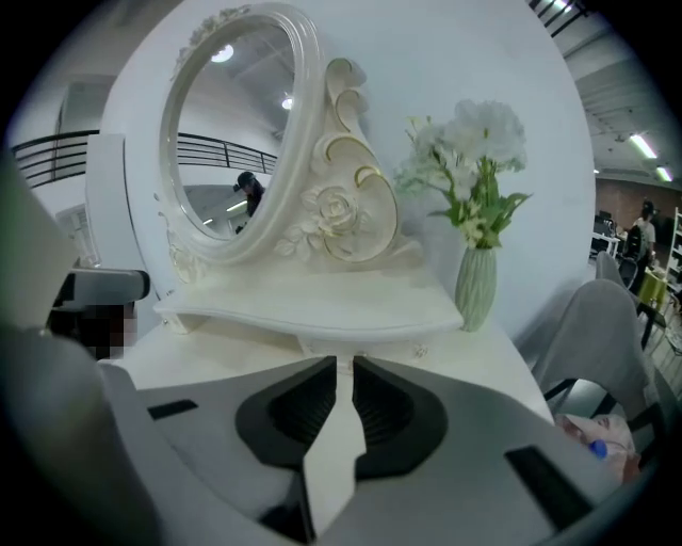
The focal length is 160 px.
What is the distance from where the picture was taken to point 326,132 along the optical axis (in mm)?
182

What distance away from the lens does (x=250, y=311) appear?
0.661ft

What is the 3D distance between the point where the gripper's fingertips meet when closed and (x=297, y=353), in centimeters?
16.9

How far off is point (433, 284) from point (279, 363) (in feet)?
0.832

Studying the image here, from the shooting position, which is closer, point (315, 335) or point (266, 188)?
point (315, 335)

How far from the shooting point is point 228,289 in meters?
0.311

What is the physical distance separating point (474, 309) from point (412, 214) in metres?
0.158

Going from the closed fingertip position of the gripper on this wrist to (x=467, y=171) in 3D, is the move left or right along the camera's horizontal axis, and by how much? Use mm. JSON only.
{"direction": "right", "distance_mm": 101}

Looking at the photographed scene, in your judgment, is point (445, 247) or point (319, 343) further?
point (445, 247)

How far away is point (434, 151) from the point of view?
0.112 metres

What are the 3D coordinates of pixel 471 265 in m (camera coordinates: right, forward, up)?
(0.160, 0.171, 0.013)

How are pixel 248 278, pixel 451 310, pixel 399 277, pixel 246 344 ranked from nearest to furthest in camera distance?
pixel 451 310 < pixel 399 277 < pixel 246 344 < pixel 248 278

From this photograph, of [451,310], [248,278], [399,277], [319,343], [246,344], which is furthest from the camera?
[248,278]

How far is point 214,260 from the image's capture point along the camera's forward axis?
12.41 inches

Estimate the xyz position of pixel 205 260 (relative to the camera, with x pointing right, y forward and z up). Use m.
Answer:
(-0.346, 0.329, 0.036)

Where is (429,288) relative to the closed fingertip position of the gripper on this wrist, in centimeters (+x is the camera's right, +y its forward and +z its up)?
(11.0, 7.1, 3.7)

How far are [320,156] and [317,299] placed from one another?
0.200 m

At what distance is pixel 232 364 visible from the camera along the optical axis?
0.233 m

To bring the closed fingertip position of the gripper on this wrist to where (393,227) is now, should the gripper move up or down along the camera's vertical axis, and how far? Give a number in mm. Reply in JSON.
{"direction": "up", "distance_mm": 121}

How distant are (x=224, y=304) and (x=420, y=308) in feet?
0.984

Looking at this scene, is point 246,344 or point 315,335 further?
point 246,344

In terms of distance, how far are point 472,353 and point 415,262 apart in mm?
158

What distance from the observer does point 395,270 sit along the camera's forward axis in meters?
0.242

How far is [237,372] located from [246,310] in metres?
0.120

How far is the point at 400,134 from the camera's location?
0.607ft

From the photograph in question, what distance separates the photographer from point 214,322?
0.353 m

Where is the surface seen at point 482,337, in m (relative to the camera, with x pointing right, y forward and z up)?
(0.209, 0.190, -0.094)
